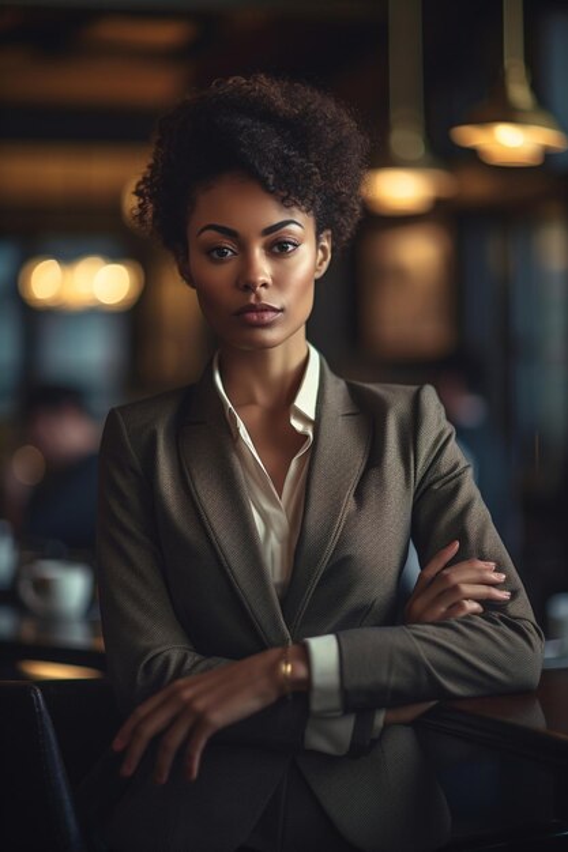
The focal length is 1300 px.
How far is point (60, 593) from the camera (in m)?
3.182
